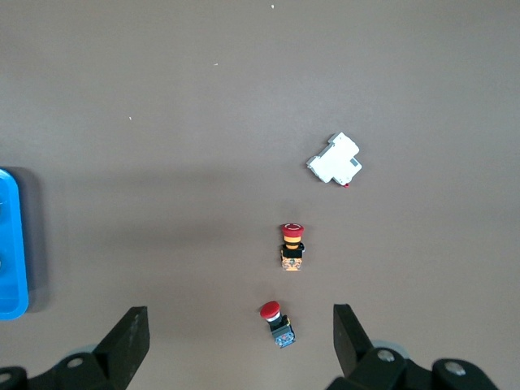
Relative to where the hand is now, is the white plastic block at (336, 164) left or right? right
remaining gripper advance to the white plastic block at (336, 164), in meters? approximately 0.359 m
